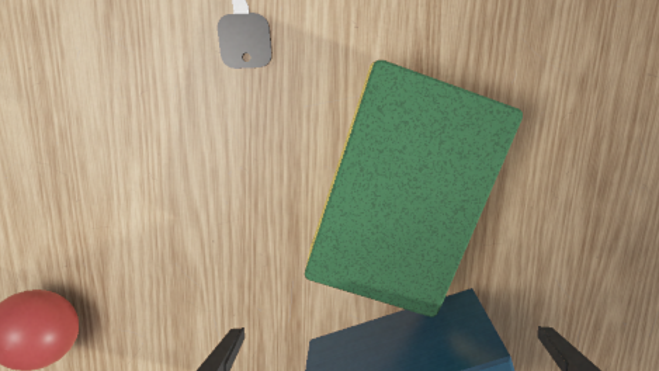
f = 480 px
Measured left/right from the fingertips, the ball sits 164 mm to the left.
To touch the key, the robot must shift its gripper 62 mm to the left, 106 mm up and 88 mm forward.
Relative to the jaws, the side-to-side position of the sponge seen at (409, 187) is 11 mm to the right.
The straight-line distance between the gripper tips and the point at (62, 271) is 192 mm.
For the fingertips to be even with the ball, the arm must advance 58 mm.
